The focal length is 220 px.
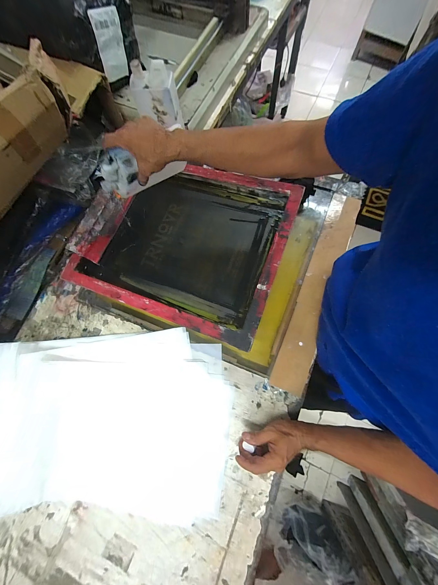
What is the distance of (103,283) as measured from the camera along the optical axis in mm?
527

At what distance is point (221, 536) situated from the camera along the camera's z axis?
431mm

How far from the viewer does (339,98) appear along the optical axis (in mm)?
1720

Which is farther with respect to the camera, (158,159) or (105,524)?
(105,524)

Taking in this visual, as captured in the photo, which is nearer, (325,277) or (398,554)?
(325,277)

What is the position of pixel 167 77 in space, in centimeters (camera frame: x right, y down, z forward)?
(-11.2, -47.0, 47.8)

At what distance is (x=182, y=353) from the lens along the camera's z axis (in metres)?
0.52

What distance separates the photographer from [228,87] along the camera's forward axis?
0.79 meters

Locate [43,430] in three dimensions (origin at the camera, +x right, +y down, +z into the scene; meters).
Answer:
(-0.357, 0.279, 0.442)

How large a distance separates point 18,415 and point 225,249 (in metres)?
0.56

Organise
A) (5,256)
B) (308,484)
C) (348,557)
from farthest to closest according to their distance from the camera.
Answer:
(308,484) > (348,557) > (5,256)

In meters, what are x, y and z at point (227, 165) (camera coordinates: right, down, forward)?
(0.015, -0.226, 0.388)

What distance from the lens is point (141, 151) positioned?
1.299 ft

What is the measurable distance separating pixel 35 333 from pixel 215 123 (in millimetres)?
885

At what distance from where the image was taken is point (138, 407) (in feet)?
1.62

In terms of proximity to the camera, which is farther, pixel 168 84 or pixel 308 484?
pixel 308 484

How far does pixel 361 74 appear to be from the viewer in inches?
63.69

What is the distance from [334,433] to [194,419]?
28.5 centimetres

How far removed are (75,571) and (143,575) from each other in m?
0.14

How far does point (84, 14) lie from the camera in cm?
56.1

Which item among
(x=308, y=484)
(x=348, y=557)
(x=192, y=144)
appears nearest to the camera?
(x=192, y=144)

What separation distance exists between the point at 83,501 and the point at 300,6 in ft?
6.47

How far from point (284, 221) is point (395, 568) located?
1.15m
